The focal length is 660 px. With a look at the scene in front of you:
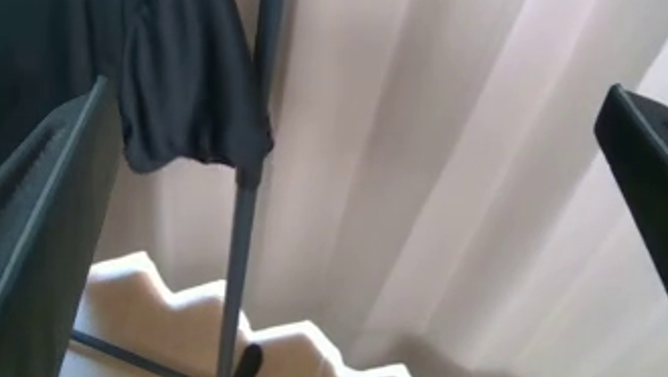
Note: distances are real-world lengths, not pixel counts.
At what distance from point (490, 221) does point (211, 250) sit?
22.73 inches

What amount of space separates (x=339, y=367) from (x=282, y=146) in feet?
1.797

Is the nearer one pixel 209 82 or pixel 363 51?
pixel 209 82

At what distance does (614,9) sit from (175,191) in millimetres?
795

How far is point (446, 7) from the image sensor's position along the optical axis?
30.38 inches

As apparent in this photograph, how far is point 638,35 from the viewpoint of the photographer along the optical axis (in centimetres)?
72.0

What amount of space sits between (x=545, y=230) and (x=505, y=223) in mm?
57

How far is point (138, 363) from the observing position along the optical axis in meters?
1.249

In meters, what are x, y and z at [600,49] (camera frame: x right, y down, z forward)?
(0.306, -0.160, 0.746)

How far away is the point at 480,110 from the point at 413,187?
17.6 centimetres

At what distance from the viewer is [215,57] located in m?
0.593

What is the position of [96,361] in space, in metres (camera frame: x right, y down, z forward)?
(-0.449, 0.327, 1.243)

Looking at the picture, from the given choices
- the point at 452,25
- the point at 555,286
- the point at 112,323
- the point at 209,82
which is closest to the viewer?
the point at 209,82

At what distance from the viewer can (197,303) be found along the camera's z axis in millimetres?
1358

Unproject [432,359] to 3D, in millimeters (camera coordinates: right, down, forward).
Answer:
(187, 322, 1266)

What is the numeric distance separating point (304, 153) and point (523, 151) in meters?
0.316

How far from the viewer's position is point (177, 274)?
136.1 centimetres

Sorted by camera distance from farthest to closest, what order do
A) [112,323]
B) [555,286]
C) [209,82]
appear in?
[112,323], [555,286], [209,82]

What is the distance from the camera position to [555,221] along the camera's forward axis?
3.077 ft

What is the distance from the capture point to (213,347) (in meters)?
1.301

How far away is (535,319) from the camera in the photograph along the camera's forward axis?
3.590ft

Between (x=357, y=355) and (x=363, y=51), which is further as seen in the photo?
(x=357, y=355)
